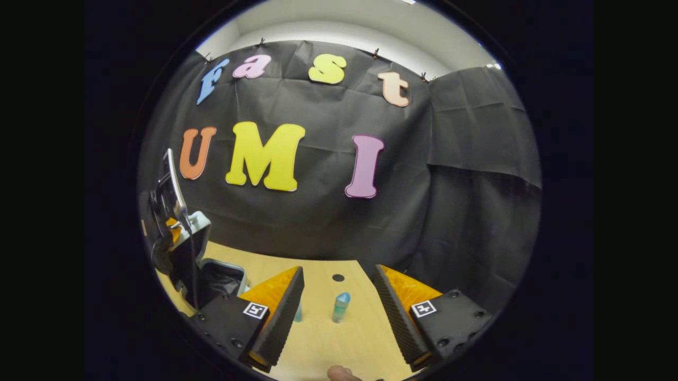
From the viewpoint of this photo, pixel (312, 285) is 0.635 metres away.
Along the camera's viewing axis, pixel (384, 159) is 0.790 metres out.
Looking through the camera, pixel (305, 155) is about 0.713 metres away.
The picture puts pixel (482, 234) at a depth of 0.621 metres.
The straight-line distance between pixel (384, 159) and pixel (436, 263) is 0.730 metres.
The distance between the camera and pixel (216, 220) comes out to 0.703 metres.
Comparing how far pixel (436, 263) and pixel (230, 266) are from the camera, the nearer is pixel (230, 266).
